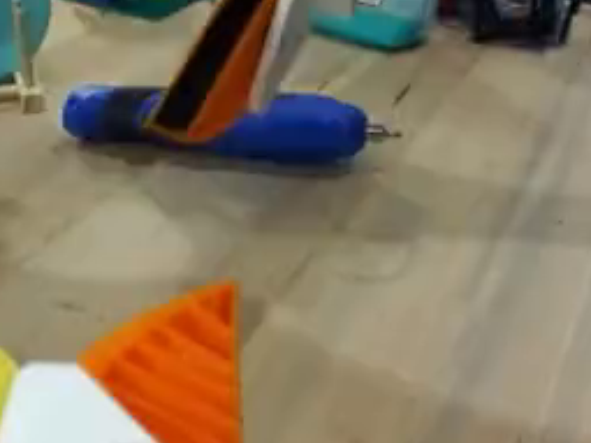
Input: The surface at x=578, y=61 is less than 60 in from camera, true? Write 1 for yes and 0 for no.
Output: 1
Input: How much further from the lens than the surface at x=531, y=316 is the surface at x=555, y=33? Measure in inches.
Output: 13.5
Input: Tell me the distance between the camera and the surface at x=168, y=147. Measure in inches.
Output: 23.2
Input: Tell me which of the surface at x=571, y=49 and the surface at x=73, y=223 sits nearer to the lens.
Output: surface at x=73, y=223
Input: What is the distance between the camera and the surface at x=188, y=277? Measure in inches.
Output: 18.3
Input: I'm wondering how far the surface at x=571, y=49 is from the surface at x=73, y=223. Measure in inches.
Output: 20.7
